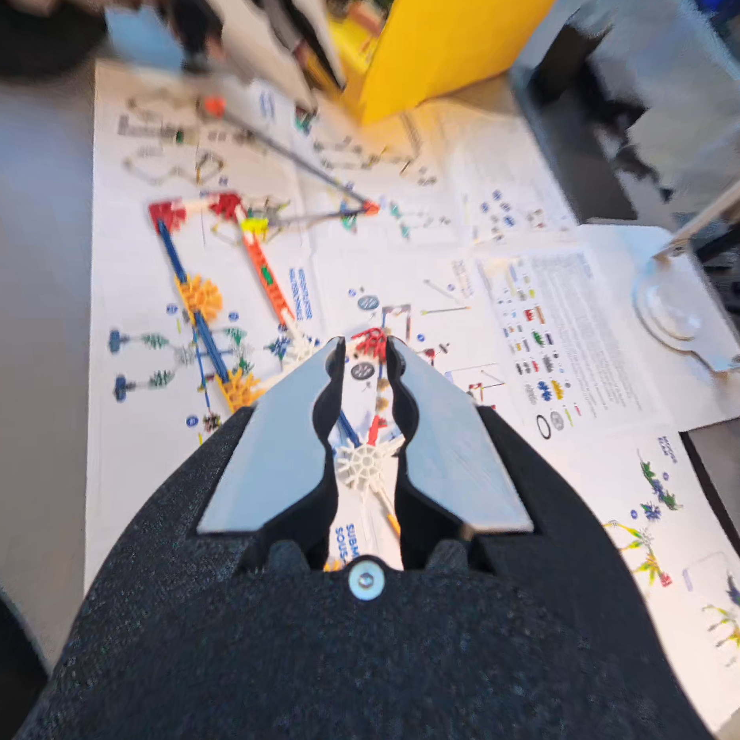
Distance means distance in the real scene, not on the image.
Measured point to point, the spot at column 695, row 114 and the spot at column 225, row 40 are 333cm apart.
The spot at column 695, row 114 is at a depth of 213cm.
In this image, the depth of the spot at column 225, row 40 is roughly 20cm.
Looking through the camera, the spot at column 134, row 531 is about 6cm away.
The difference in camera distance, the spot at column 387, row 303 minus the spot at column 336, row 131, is -5cm.
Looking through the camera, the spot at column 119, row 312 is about 21cm away.
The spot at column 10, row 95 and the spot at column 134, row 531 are 36cm apart.
